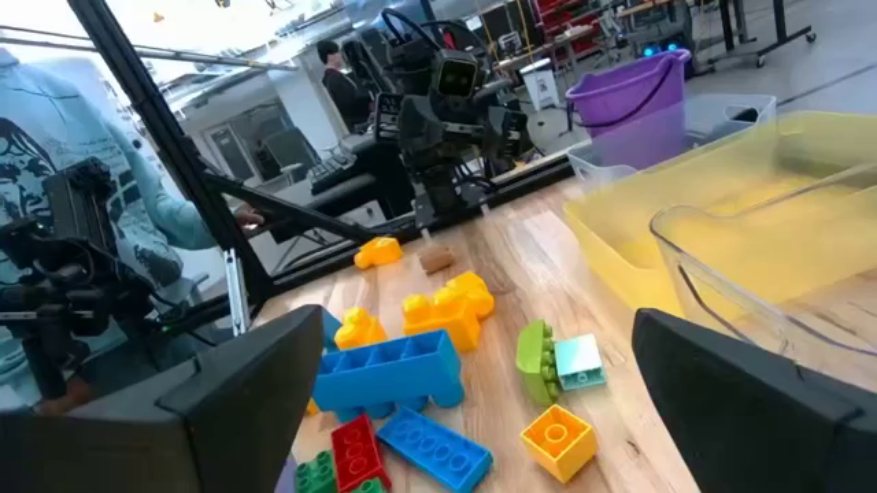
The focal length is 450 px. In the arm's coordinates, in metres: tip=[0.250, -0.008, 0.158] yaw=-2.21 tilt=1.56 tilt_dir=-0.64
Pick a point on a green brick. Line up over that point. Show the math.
Green brick: pixel (315, 473)
Going straight down, the gripper lands: below the image
Gap right in the image ≈ -0.170 m
Gap up in the image ≈ 0.144 m
Image right, in the arm's axes = (cos(yaw), sin(yaw)) = (cos(-2.21), sin(-2.21)) = (-0.597, -0.803)
Image up, in the arm's axes = (-sin(yaw), cos(yaw)) = (0.803, -0.597)
Move = gap right × image right + gap up × image up = -0.170 × (-0.597, -0.803) + 0.144 × (0.803, -0.597) = (0.217, 0.051) m
Goal = tip + move = (0.250, -0.008) + (0.217, 0.051) = (0.467, 0.043) m
Length of the move = √(0.217² + 0.051²) = 0.223 m
Lined up already (within 0.02 m)? 0.223 ≥ 0.02, so no
